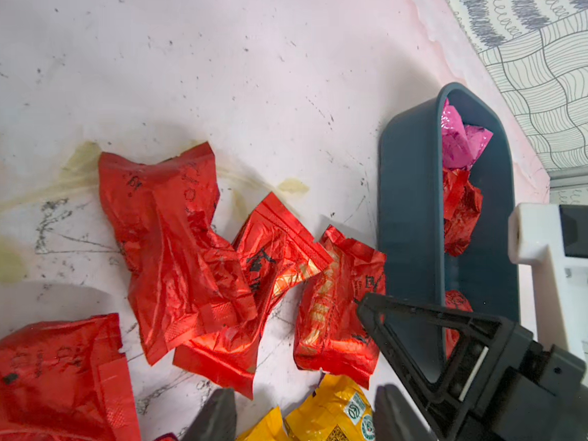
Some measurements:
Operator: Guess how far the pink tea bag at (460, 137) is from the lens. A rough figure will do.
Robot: 33 cm
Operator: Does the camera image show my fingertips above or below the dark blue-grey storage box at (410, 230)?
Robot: Below
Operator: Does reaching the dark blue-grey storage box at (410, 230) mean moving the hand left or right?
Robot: Right
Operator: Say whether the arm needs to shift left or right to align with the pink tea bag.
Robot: Right
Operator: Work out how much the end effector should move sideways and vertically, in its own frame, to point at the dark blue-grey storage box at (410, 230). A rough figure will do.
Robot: Right: 8 cm, down: 5 cm
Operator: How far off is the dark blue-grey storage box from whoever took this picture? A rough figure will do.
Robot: 27 cm
